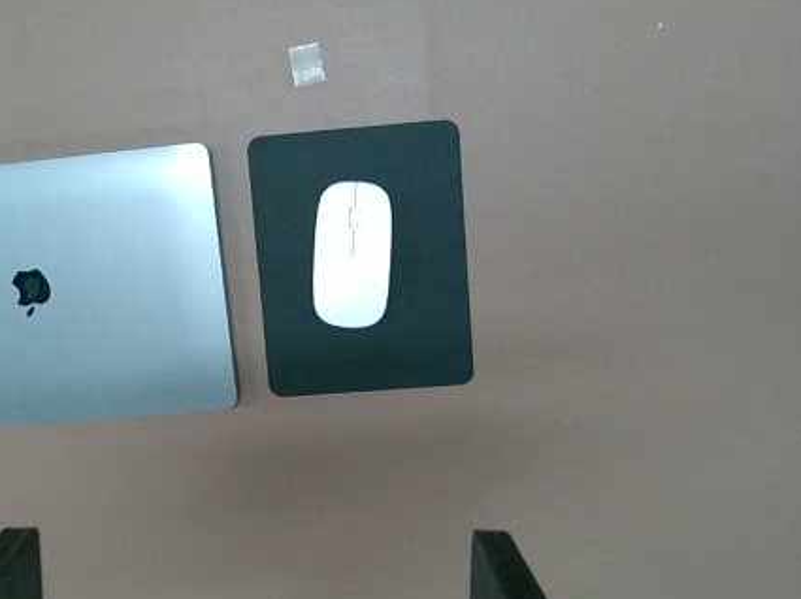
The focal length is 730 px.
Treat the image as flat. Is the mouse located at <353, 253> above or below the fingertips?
Above.

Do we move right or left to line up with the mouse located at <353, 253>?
Right.

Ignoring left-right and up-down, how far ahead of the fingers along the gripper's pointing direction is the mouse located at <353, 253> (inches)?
About 15.8 in.

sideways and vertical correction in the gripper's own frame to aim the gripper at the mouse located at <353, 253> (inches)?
Right by 1.9 in; up by 1.6 in.

